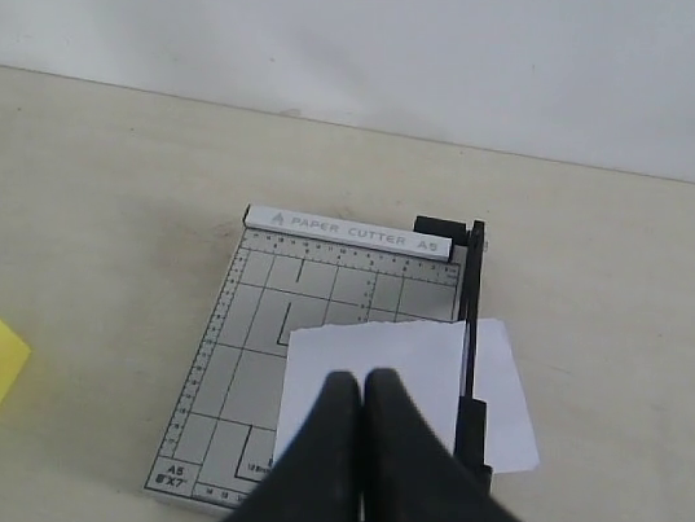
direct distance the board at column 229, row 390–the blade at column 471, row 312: 0.171 meters
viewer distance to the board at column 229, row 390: 0.439 meters
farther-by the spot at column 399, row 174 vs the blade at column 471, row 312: 0.153 meters
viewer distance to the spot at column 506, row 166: 0.581 meters
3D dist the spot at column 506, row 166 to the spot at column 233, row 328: 0.289 meters
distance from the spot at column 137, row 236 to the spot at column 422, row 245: 0.247 meters
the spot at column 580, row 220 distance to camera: 0.546 meters
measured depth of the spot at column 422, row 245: 0.486 meters
